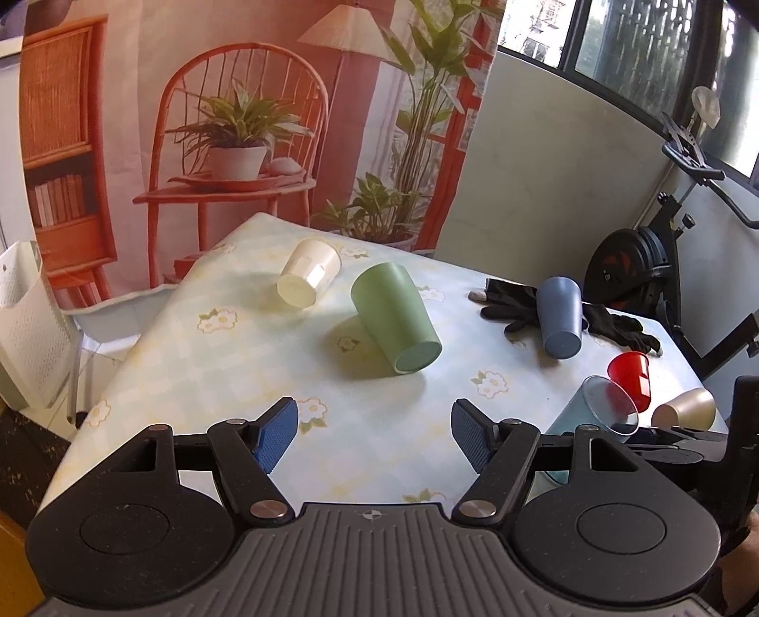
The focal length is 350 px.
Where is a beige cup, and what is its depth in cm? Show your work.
Location: (312, 266)
Opposite edges: (288, 303), (327, 244)
Span in the image = √((327 − 288)² + (303 − 244)²) = 71 px
Actual span ≈ 8.0 cm
Distance from the camera = focal length × actual span ÷ span in the image = 350 × 8.0 ÷ 71 = 39.4 cm
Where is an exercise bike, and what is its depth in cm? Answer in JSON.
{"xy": [634, 268], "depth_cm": 104.7}
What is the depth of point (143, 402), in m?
0.248
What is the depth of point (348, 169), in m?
0.856
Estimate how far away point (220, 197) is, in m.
0.723
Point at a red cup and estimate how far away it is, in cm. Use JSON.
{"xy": [628, 369], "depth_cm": 35.4}
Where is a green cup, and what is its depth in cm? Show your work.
Location: (388, 303)
Opposite edges: (370, 267), (421, 369)
Span in the image = √((421 − 370)² + (369 − 267)²) = 114 px
Actual span ≈ 11.3 cm
Distance from the camera = focal length × actual span ÷ span in the image = 350 × 11.3 ÷ 114 = 34.7 cm
